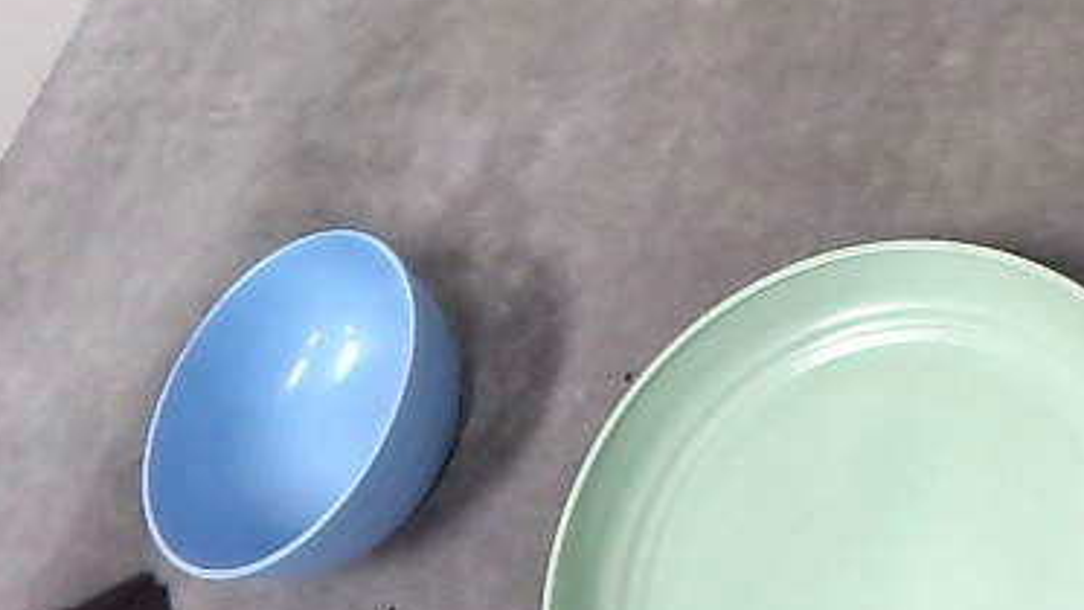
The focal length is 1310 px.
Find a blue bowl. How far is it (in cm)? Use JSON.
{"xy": [309, 411], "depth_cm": 52.9}
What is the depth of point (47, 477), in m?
0.637
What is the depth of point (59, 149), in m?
0.788
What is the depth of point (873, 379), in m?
0.401
